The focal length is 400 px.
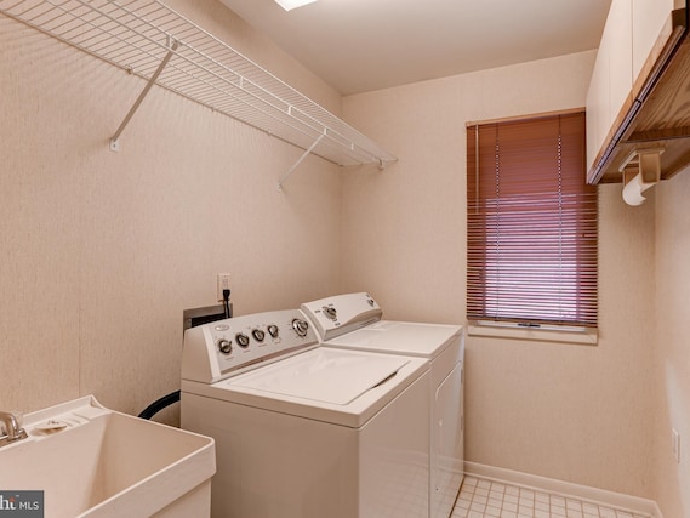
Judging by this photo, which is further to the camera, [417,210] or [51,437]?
[417,210]

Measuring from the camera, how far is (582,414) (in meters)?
2.31

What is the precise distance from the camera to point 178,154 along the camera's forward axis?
165 centimetres

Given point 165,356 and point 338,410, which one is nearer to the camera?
point 338,410

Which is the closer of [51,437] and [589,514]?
[51,437]

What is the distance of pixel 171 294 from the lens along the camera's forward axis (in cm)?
162

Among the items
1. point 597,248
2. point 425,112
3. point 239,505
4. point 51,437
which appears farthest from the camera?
point 425,112

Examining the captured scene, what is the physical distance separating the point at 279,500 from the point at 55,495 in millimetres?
599

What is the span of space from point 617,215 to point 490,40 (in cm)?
120

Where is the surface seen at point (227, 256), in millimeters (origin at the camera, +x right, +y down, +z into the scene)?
(-553, -11, 1891)

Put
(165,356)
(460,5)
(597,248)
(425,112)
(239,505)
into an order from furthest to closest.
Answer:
(425,112) > (597,248) > (460,5) > (165,356) > (239,505)

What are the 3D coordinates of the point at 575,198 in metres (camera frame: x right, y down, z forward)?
(1.34, -0.35, 2.32)

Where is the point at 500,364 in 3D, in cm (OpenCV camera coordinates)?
(97, 66, 249)

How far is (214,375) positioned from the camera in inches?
53.5

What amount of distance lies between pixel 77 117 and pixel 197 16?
2.40ft

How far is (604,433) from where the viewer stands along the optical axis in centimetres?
227

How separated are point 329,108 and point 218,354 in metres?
1.97

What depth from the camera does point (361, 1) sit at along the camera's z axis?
185cm

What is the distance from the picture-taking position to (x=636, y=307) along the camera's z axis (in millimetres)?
2210

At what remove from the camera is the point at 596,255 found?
2284mm

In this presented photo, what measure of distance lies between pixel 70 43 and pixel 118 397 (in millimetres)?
1173

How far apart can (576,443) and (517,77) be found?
222 centimetres

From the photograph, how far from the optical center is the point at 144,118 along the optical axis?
4.95ft
